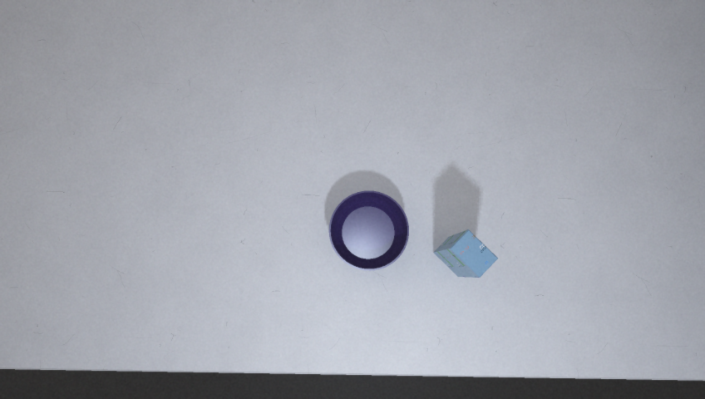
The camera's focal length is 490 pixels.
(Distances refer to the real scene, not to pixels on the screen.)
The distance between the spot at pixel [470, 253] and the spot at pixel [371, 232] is 13 centimetres.
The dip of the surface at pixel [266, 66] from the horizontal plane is 0°.
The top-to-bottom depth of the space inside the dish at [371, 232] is 3 centimetres.
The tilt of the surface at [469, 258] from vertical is 89°.
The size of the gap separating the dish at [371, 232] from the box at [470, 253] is 3 centimetres.
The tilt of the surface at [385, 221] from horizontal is 1°.
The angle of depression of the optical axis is 82°.
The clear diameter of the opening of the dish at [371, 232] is 8 centimetres.
